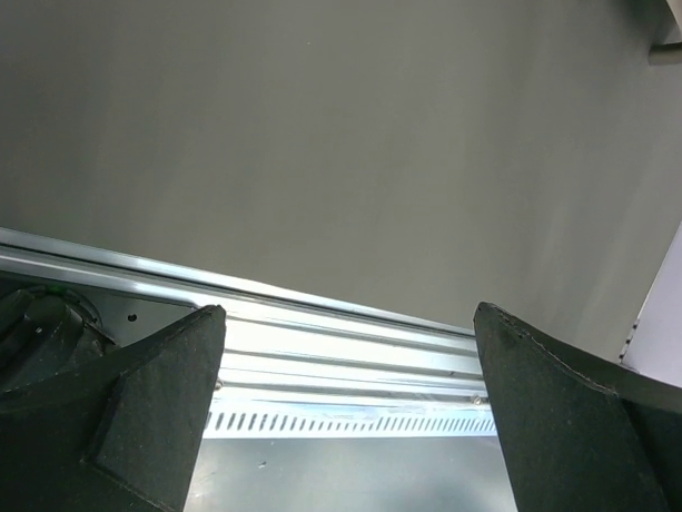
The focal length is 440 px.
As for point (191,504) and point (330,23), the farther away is point (191,504).
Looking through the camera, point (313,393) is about 42.4 cm away.
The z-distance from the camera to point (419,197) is 42.3 cm.
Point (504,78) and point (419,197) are 14.9 cm apart.
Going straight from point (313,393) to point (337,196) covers 19.3 cm.
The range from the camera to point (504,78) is 43.2 cm.
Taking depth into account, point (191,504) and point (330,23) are 42.6 cm apart.
